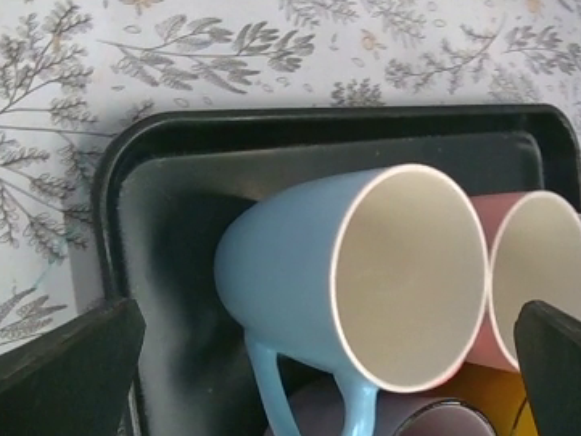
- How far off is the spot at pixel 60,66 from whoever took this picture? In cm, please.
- approx. 26.0 cm
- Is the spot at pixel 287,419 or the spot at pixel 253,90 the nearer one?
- the spot at pixel 287,419
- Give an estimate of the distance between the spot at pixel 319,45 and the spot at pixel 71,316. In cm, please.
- approx. 18.3 cm
